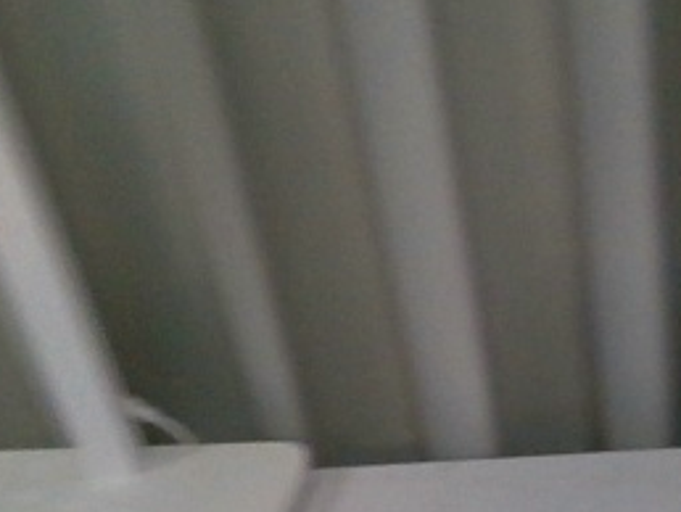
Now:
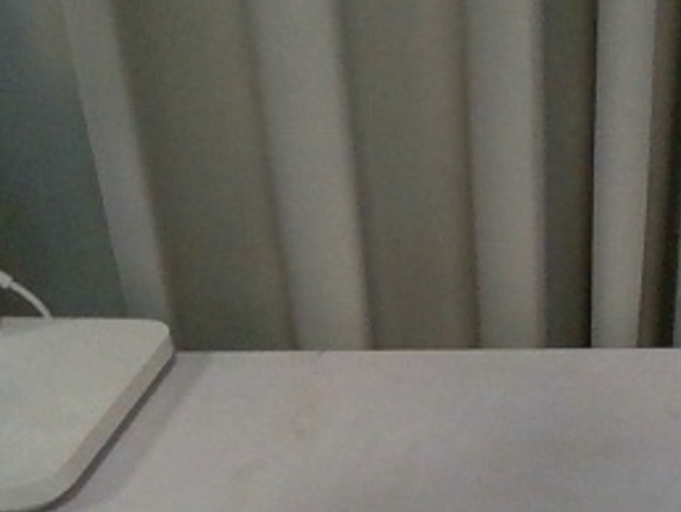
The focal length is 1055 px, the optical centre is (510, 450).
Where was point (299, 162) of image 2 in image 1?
[421, 281]
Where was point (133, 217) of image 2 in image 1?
[264, 343]
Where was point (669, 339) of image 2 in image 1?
out of view
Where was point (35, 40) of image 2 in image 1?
[164, 186]
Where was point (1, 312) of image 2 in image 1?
[147, 443]
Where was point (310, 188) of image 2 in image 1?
[432, 305]
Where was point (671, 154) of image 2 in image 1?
out of view
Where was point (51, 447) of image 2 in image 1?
out of view
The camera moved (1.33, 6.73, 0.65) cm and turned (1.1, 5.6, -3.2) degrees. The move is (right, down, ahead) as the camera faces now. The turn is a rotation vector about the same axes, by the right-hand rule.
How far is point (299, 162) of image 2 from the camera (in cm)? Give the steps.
In image 1: (421, 281)
Lens distortion: small
Corrected for the turn = (421, 281) rotated by (-1.1, -5.6, 3.2) degrees = (326, 292)
Disparity in y = 292 - 162 = 130 px
Pixels from centre = 292 - 450 = -158 px
Depth = (focal length * move down - pixels from centre * move ahead) / disparity = (1055 * 6.73 - (-158) * 0.65) / 130 = (7100.15 - (-102.7)) / 130 = 7202.85 / 130 = 55.4 cm
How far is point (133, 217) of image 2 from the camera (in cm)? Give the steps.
In image 1: (264, 343)
Lens distortion: small
Corrected for the turn = (264, 343) rotated by (-1.1, -5.6, 3.2) degrees = (159, 344)
Disparity in y = 344 - 217 = 127 px
Pixels from centre = 344 - 450 = -106 px
Depth = (focal length * move down - pixels from centre * move ahead) / disparity = (1055 * 6.73 - (-106) * 0.65) / 127 = (7100.15 - (-68.9)) / 127 = 7169.05 / 127 = 56.4 cm
